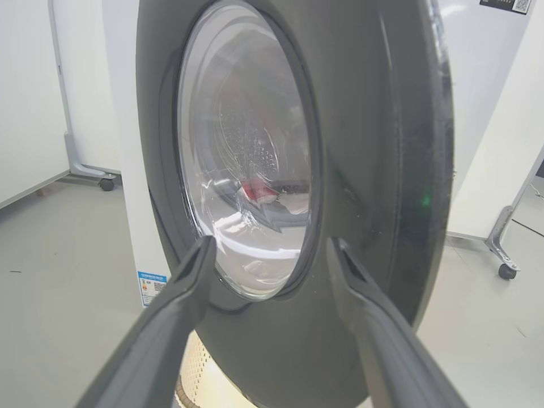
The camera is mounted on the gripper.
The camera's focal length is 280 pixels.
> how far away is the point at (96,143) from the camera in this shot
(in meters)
Relative to the camera, the point at (96,143) sits at a depth of 1.190 m.
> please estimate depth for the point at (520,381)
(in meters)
Relative to the camera, the point at (520,381) sits at a depth of 0.581 m.
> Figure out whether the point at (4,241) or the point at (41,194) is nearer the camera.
Of the point at (41,194) and the point at (4,241), the one in front from the camera's view is the point at (4,241).
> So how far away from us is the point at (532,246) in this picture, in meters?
From the viewpoint of this photo, the point at (532,246) is 1.214 m away.
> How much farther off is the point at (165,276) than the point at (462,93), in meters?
The offset in depth of the point at (165,276) relative to the point at (462,93) is 0.203 m.
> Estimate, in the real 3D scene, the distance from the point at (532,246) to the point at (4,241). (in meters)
The vector from the point at (532,246) to the point at (4,241) has a length of 2.055 m.
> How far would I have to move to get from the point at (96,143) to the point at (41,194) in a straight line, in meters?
The 3D distance between the point at (96,143) and the point at (41,194) comes to 0.296 m.
